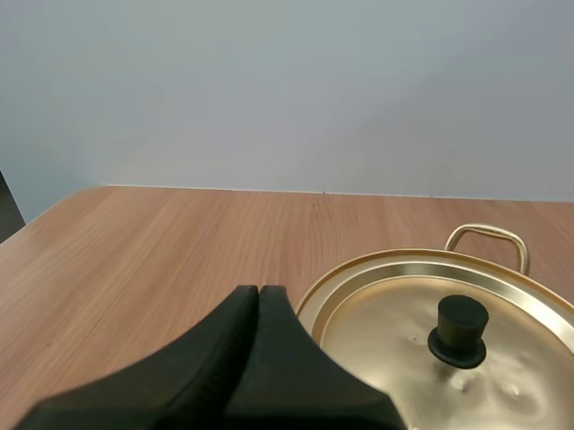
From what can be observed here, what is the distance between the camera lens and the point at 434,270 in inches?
9.88

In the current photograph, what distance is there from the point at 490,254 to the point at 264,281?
9.01 inches

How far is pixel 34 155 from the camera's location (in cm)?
52.4

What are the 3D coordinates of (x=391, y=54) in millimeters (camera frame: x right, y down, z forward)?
(113, -174, 406)

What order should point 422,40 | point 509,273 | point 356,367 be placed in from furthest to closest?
point 422,40 → point 509,273 → point 356,367

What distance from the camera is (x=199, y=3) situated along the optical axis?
401 mm

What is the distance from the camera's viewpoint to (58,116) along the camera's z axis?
19.31 inches

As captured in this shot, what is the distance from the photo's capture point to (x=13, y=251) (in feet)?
1.33

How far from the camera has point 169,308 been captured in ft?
1.07

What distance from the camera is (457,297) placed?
18.4 centimetres

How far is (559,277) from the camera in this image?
0.34 meters

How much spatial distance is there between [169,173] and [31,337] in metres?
0.26

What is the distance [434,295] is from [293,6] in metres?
0.32

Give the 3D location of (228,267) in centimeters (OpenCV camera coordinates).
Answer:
(-5.6, 5.0, 37.4)

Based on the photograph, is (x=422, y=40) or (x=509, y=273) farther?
(x=422, y=40)

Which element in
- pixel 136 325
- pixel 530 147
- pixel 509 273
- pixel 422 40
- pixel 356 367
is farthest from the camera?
pixel 530 147

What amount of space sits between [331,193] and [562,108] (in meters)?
0.28

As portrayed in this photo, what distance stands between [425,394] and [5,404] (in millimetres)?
261

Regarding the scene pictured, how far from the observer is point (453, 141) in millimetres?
446

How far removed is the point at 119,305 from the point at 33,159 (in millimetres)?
319

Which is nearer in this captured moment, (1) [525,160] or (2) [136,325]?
(2) [136,325]

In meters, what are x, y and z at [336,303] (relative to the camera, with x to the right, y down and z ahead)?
(0.029, 0.053, 0.228)

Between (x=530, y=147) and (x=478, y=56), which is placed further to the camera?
(x=530, y=147)
